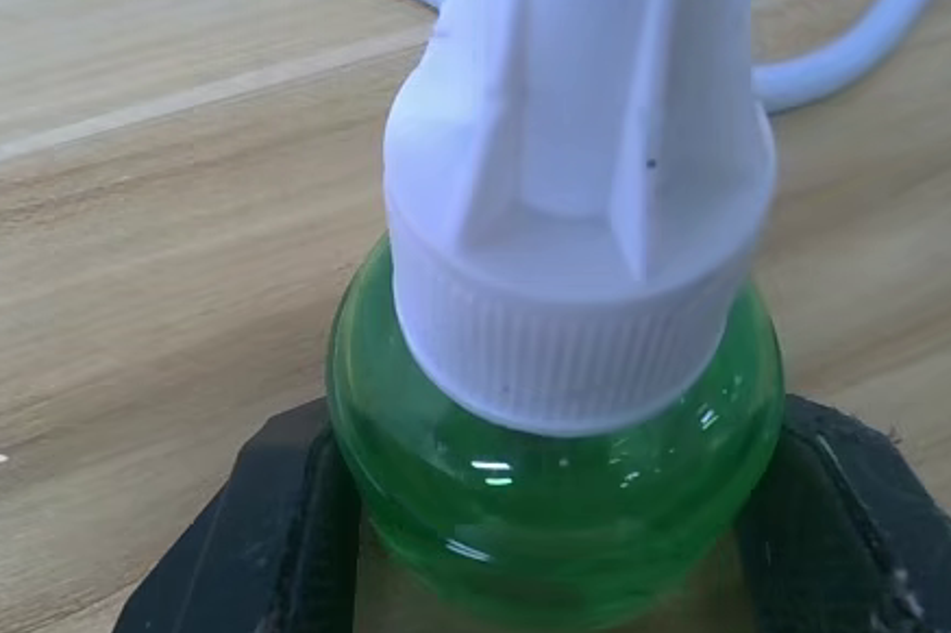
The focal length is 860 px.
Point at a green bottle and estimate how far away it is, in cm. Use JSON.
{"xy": [556, 362], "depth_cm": 5.8}
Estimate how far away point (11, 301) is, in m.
0.114
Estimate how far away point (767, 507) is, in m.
0.080
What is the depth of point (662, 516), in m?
0.070
